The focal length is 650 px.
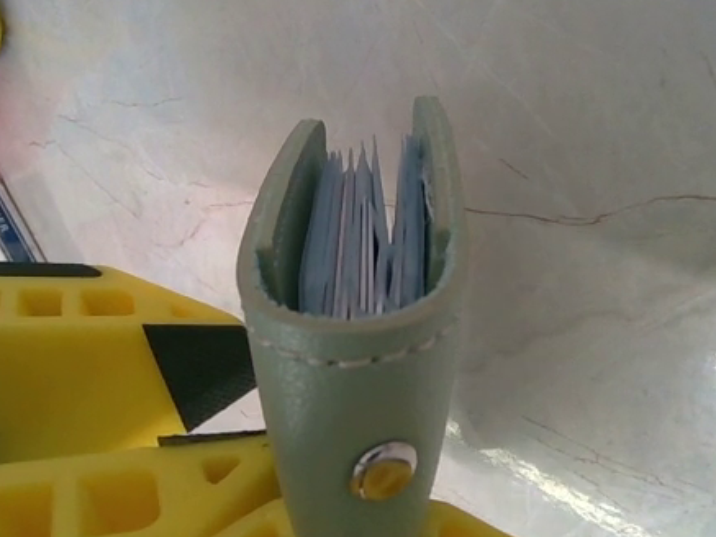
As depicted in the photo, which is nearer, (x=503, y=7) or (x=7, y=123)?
(x=503, y=7)

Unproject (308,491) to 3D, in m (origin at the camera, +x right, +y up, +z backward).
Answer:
(-0.005, -0.022, -0.061)

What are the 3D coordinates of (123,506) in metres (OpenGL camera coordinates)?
(-0.033, -0.034, -0.089)

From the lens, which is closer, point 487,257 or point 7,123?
point 487,257

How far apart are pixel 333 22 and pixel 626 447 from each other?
10.9 cm

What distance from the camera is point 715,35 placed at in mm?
94

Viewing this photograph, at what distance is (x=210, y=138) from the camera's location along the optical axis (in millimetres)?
188

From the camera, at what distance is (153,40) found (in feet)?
0.622

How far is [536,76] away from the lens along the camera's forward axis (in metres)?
0.115

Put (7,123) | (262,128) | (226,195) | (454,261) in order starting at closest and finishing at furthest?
(454,261), (262,128), (226,195), (7,123)

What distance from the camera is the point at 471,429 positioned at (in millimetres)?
158

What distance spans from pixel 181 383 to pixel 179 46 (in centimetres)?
10.1

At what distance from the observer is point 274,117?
0.166 meters

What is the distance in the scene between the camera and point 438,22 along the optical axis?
0.408ft

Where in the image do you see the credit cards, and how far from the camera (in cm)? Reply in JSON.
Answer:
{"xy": [356, 239], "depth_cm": 7.9}

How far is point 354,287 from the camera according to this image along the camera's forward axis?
0.243ft
